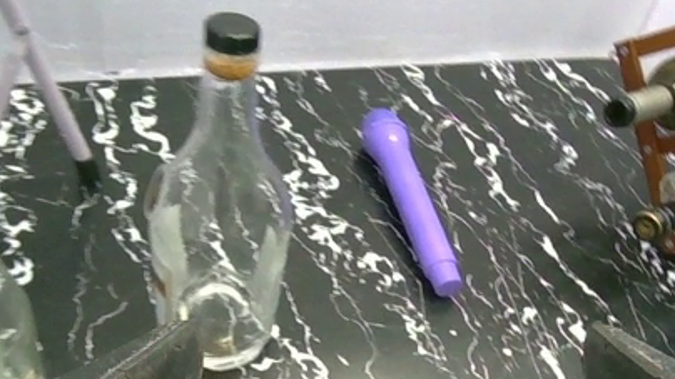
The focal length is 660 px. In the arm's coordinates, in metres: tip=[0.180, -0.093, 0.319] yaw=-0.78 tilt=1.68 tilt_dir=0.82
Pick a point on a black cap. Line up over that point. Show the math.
Black cap: at (233, 35)
Spot straight below the gripper: below the image
Offset right in the image ≈ -0.074 m
Offset up in the image ≈ 0.219 m
Image right, in the arm's axes = (cos(yaw), sin(yaw)) = (cos(-0.78), sin(-0.78)) = (0.711, -0.703)
Image up, in the arm's axes = (-sin(yaw), cos(yaw)) = (0.703, 0.711)
Move = offset right · image right + offset up · image up = -0.074 · (0.711, -0.703) + 0.219 · (0.703, 0.711) = (0.101, 0.208) m
Goal = tip + move = (0.180, -0.093) + (0.101, 0.208) = (0.281, 0.115) m
Length of the move = √(0.101² + 0.208²) = 0.231 m
Already lined up (within 0.02 m)? 0.231 ≥ 0.02, so no
